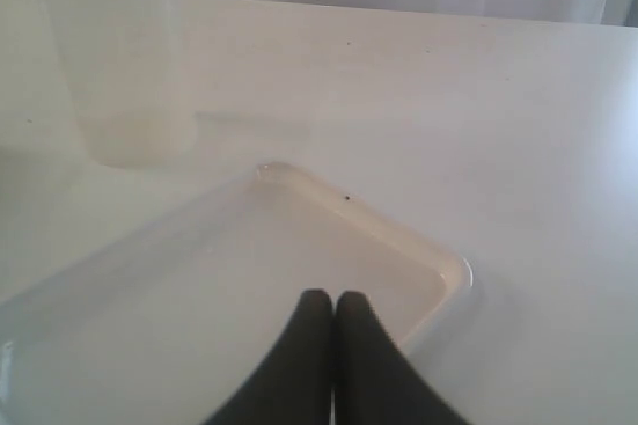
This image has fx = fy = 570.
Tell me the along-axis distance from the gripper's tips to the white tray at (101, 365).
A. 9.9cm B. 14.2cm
B
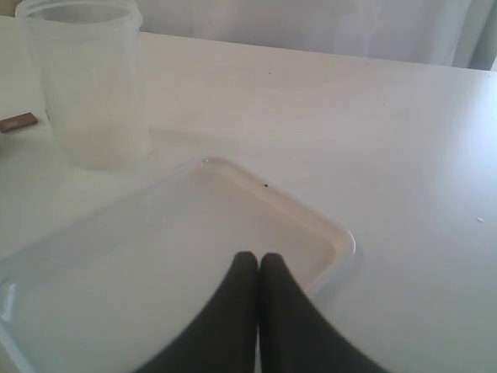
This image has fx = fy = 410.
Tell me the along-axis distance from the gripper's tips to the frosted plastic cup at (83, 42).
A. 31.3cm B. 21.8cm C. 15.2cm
B
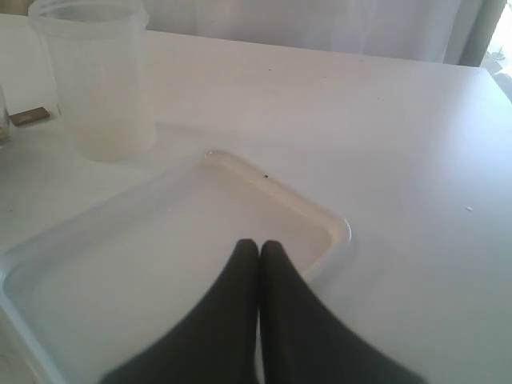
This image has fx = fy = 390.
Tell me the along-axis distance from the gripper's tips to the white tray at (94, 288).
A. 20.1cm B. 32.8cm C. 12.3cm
C
